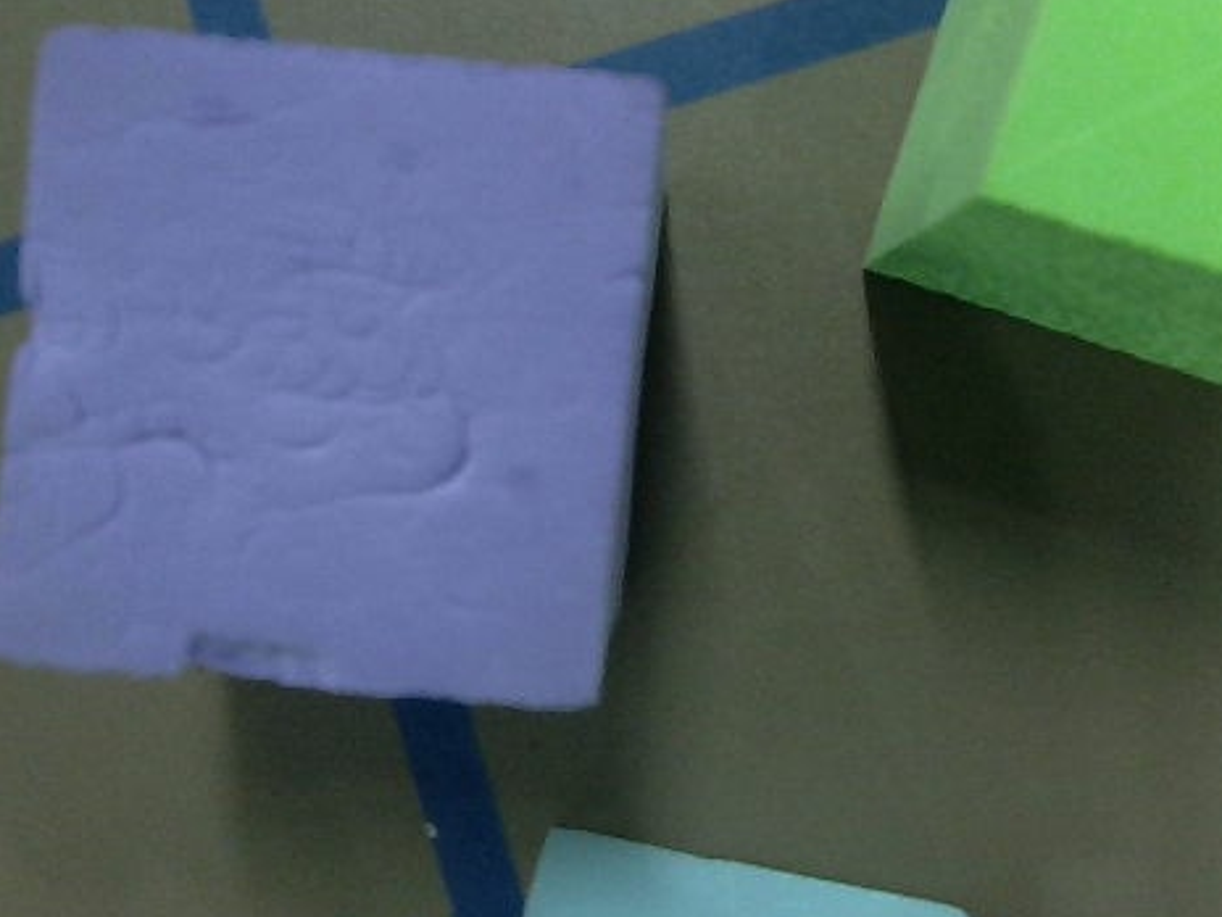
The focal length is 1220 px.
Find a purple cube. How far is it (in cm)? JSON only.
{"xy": [322, 420], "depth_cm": 11.4}
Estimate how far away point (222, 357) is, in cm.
11.4
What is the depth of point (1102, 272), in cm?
12.6
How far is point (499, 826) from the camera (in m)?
0.171
